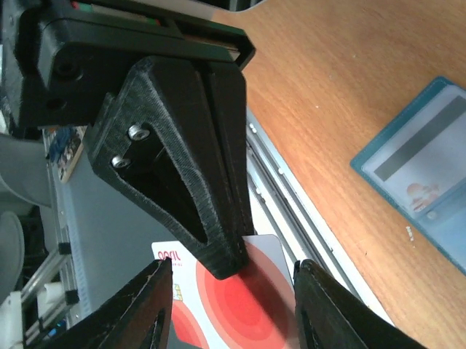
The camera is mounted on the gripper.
fingertip-to-card located at 245,310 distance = 26 millimetres
